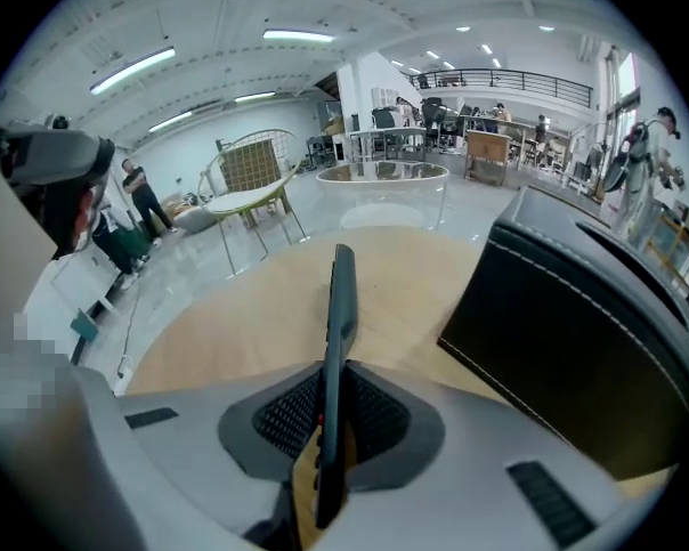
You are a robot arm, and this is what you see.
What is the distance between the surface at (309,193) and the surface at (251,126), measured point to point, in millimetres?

Straight line: 4608 millimetres.

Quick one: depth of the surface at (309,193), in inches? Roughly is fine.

Approximately 89 inches.

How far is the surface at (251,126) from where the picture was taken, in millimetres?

I'd estimate 3960 millimetres.

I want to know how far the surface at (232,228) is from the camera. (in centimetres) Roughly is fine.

I'd estimate 169 centimetres.

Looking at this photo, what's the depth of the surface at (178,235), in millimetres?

Depth: 2091 millimetres.

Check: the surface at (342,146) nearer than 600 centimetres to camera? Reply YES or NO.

YES

